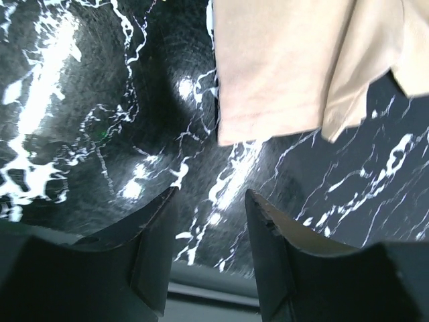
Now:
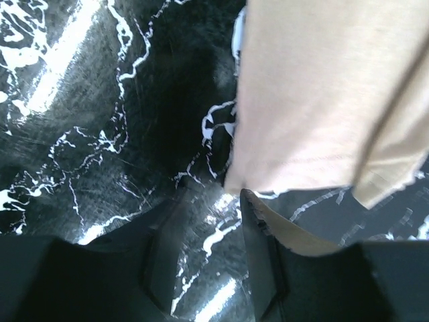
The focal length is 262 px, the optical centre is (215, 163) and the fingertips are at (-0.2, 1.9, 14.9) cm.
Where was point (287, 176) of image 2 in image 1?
[266, 125]
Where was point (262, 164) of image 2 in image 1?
[244, 118]
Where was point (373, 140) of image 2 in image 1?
[328, 87]
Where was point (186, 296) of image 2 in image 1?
[202, 243]
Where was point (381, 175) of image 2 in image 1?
[337, 112]
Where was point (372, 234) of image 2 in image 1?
[348, 171]
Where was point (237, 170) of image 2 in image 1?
[226, 125]
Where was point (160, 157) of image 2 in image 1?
[165, 122]
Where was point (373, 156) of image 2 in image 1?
[330, 99]
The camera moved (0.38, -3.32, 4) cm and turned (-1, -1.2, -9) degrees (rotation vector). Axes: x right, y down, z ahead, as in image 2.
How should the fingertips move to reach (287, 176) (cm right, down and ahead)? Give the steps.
Same point in image 1: (266, 125)
Lens distortion: small
Without the rotation = (266, 125) rotated by (1, 1.2, 9) degrees = (278, 129)
Disparity in y = 129 - 176 = -47 px
Pixels from centre = 129 - 163 = -34 px
Depth = (focal length × move down - pixels from centre × move ahead) / disparity = (262 × (-3.32) - (-34) × 4) / (-47) = (-869.84 - (-136)) / (-47) = -733.84 / (-47) = 15.6 cm
Right of the camera = (x - centre x) × depth / focal length = (287 - 215) × 15.6 / 262 = 4.3 cm
Down from the camera = (y - centre y) × depth / focal length = (176 - 163) × 15.6 / 262 = 0.8 cm
From the fingertips = (right, down, depth) - fingertips = (4.3, 0.8, 15.6) - (-0.2, 1.9, 14.9) = (4.5, -1.1, 0.7) cm
Would the fingertips close on that exact spot? maybe
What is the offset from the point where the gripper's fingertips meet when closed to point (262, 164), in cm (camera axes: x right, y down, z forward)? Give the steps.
Same point in image 1: (244, 118)
Lens distortion: small
Without the rotation = (244, 118) rotated by (1, 1.2, 9) degrees = (257, 119)
Disparity in y = 119 - 164 = -45 px
Pixels from centre = 119 - 163 = -44 px
Depth = (focal length × move down - pixels from centre × move ahead) / disparity = (262 × (-3.32) - (-44) × 4) / (-45) = (-869.84 - (-176)) / (-45) = -693.84 / (-45) = 15.4 cm
Right of the camera = (x - centre x) × depth / focal length = (262 - 215) × 15.4 / 262 = 2.8 cm
Down from the camera = (y - centre y) × depth / focal length = (164 - 163) × 15.4 / 262 = 0.1 cm
From the fingertips = (right, down, depth) - fingertips = (2.8, 0.1, 15.4) - (-0.2, 1.9, 14.9) = (3.0, -1.8, 0.5) cm
Would the fingertips close on that exact spot? no
